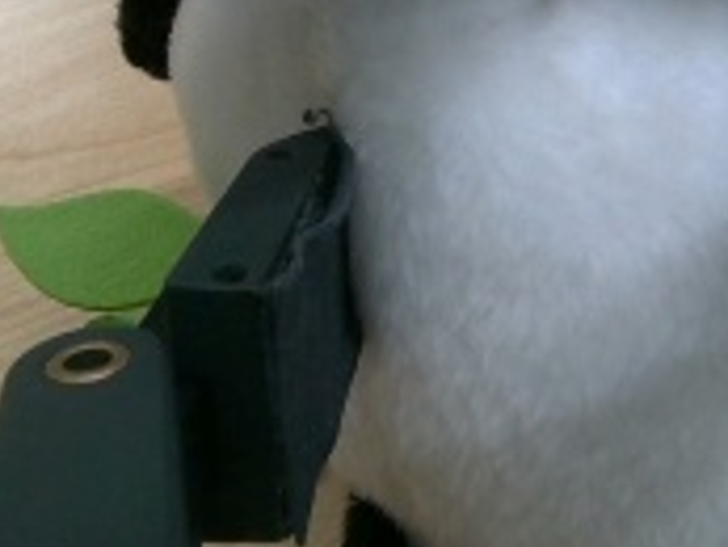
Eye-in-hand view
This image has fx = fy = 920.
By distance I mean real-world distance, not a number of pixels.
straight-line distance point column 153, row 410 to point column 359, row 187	3.1 cm
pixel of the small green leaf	column 98, row 250
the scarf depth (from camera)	no scarf in this image
